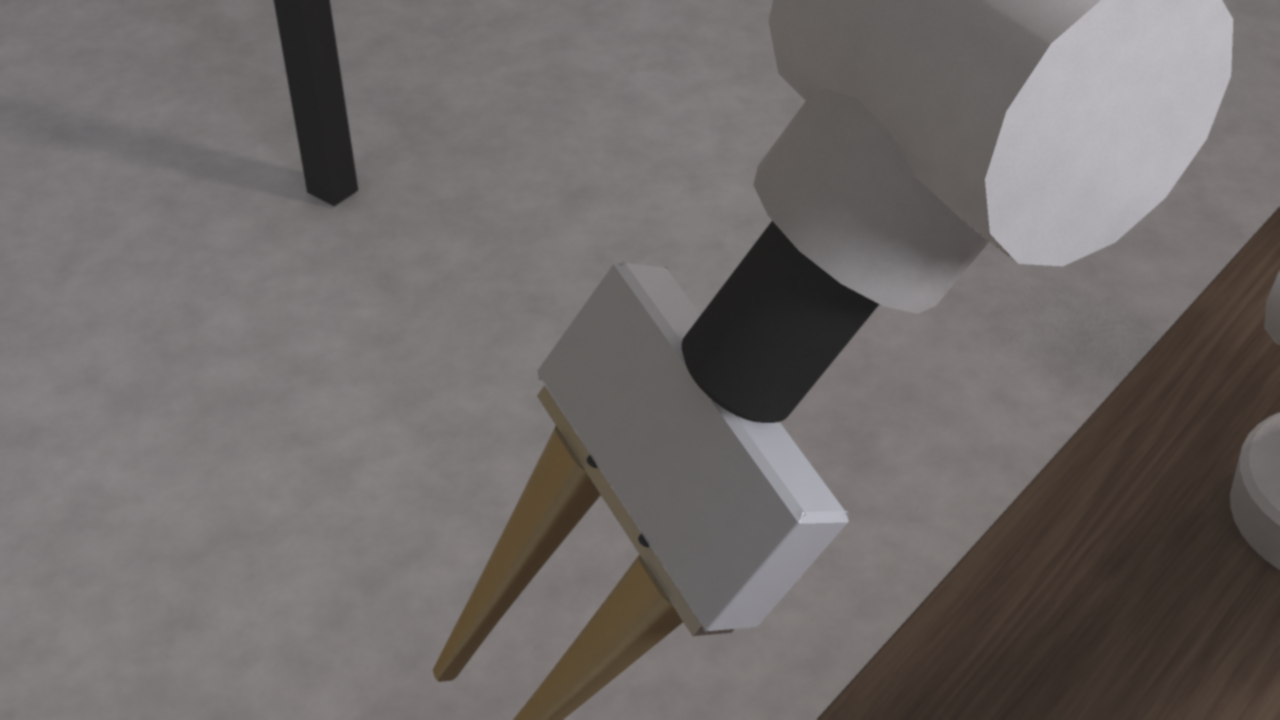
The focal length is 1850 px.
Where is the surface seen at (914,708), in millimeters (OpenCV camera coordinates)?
(132, 167, 889)

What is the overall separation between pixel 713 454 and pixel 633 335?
0.166ft

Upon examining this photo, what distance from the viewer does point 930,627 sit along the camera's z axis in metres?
0.93

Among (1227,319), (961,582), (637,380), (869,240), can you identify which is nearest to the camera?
(869,240)

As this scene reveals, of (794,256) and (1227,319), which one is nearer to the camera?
(794,256)

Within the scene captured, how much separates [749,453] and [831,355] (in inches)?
1.49

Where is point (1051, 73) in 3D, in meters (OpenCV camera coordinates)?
(0.101, -0.071, 0.456)

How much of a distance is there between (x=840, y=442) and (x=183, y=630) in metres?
0.69

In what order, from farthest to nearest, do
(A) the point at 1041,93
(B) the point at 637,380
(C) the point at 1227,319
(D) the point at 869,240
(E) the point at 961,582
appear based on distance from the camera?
(C) the point at 1227,319 → (E) the point at 961,582 → (B) the point at 637,380 → (D) the point at 869,240 → (A) the point at 1041,93

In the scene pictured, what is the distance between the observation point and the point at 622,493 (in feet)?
1.93

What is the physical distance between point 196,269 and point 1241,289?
1.38 m

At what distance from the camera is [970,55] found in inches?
18.32

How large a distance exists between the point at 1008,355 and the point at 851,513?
304 millimetres

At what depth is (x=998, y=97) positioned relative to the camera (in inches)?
18.00

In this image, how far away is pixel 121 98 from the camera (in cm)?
245.7

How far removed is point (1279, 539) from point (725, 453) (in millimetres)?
485

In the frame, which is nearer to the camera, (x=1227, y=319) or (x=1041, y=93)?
(x=1041, y=93)

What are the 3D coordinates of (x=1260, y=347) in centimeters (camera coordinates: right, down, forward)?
(36.2, -0.7, 108.1)

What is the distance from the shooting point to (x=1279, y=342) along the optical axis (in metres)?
0.92

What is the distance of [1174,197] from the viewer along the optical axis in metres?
2.24

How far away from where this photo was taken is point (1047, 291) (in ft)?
6.92

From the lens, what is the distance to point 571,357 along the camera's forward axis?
60.6 cm
